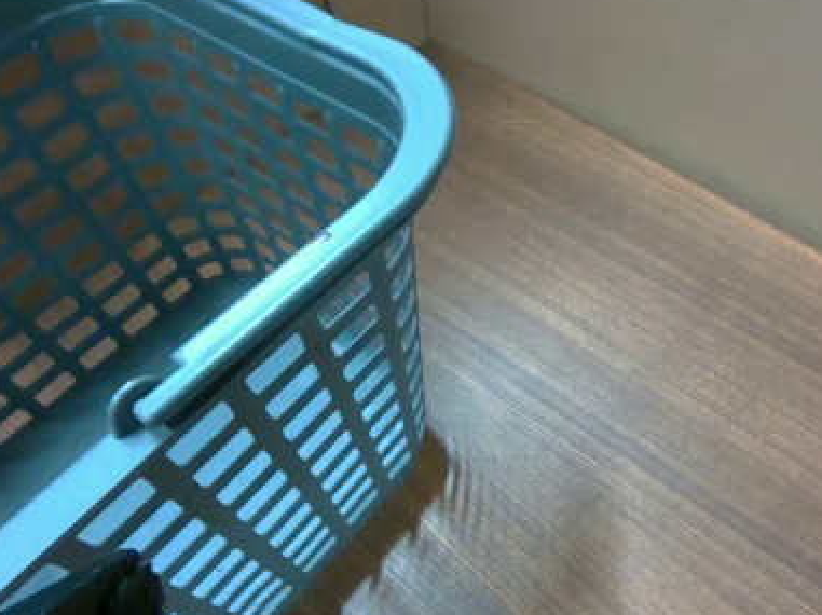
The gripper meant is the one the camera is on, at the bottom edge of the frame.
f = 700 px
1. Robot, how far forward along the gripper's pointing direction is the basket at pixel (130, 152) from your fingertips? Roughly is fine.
Approx. 38 cm.
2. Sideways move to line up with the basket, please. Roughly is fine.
Approximately 24 cm left.
